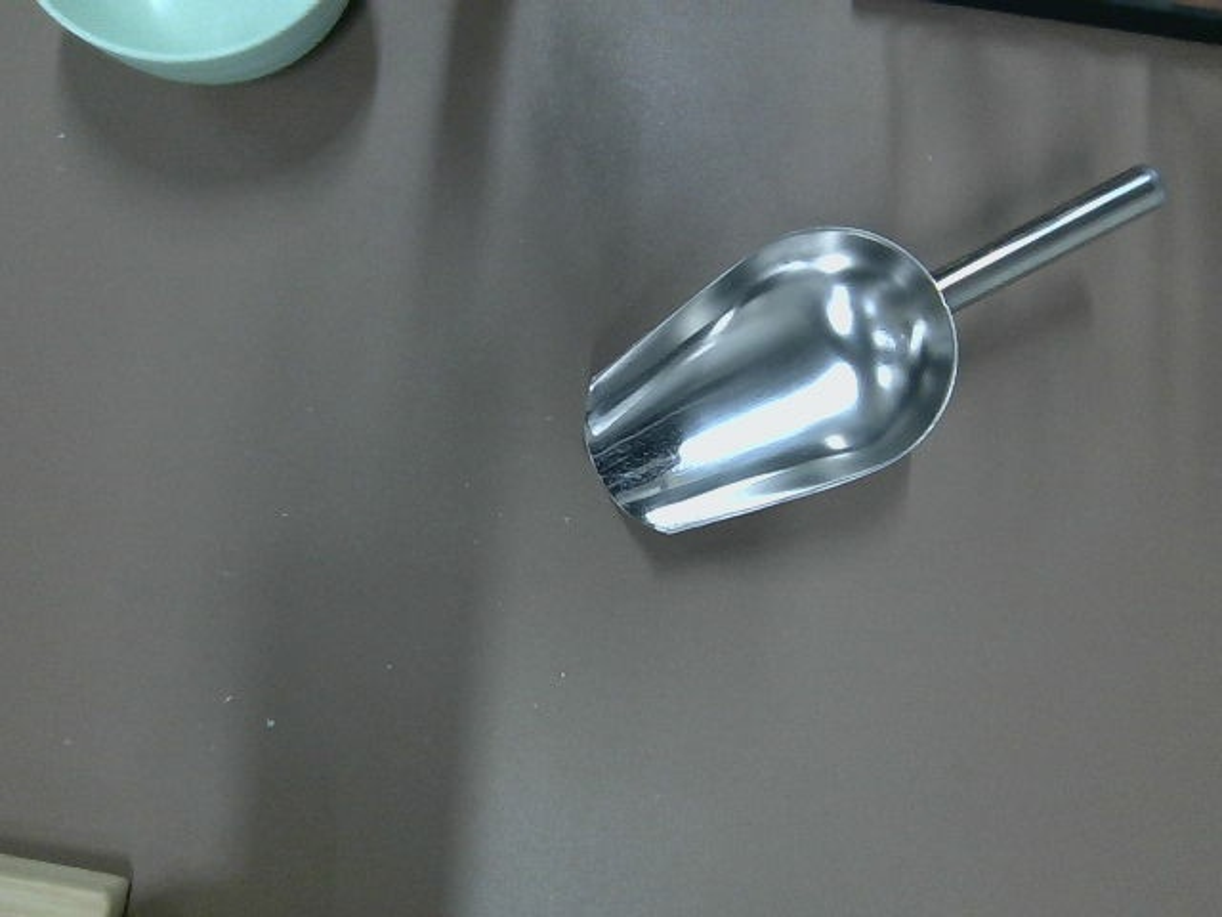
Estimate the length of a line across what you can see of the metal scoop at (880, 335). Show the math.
Real size ≈ 8.8 cm
Endpoints: (845, 227), (917, 444)
Apparent size = √((917 − 845)² + (444 − 227)²) = 229 px
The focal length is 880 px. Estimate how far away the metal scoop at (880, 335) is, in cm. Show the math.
Depth = focal length × real size ÷ apparent size = 880 × 8.8 ÷ 229 = 33.8 cm
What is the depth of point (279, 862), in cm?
34.6
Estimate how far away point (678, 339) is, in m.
0.35
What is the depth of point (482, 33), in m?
0.39
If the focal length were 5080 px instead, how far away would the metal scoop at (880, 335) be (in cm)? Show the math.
Depth = focal length × real size ÷ apparent size = 5080 × 8.8 ÷ 229 = 195.2 cm
